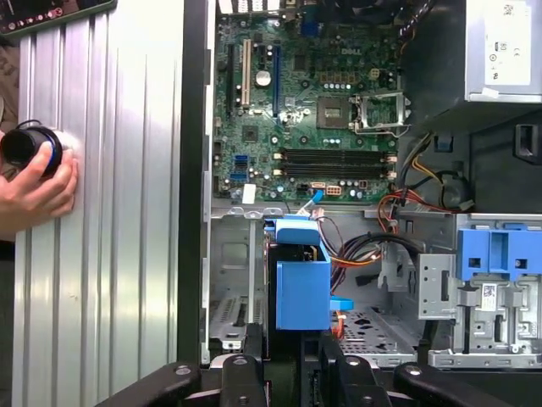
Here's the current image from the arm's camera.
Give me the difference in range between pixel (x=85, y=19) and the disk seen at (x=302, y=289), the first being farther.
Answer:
Roughly 33.7 centimetres farther from the camera.
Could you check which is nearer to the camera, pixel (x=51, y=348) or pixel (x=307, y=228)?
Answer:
Pixel (x=307, y=228) is nearer the lens.
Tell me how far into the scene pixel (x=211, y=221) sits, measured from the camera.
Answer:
About 45.9 centimetres from the camera.
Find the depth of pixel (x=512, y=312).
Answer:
The camera is 30.6 centimetres from pixel (x=512, y=312).
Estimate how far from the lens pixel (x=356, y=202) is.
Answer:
Estimated at 45.3 centimetres.
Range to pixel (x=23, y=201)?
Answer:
Looks like 40.6 centimetres.
